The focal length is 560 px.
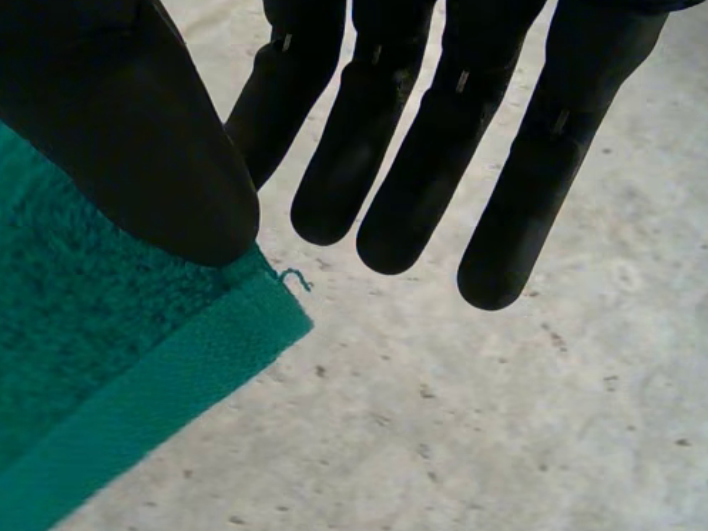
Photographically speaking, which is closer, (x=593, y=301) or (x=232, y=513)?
(x=232, y=513)

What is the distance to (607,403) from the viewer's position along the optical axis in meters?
0.606

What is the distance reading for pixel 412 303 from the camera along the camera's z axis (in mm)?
590

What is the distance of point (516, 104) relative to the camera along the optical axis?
755mm

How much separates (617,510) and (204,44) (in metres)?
0.654

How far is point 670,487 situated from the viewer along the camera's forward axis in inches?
23.18

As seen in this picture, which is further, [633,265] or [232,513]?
[633,265]

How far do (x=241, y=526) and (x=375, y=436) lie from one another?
14.6 centimetres

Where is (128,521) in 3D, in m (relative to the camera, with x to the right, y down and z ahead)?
(-0.195, 0.222, 0.463)

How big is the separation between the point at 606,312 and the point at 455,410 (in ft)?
0.721

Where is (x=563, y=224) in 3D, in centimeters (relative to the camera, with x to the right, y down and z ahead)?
(24.2, -4.8, 67.1)

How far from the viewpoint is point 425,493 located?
1.722 ft

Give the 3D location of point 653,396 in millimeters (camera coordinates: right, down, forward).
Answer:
(323, 142, 620)

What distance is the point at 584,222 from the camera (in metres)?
0.677

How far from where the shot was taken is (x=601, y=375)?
24.26 inches

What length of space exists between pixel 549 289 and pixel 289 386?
315mm

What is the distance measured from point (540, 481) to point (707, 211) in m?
0.406

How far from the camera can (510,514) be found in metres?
0.540

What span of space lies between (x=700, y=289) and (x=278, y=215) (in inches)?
19.63

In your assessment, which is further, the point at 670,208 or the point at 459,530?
the point at 670,208

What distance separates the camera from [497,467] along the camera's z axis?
0.552m
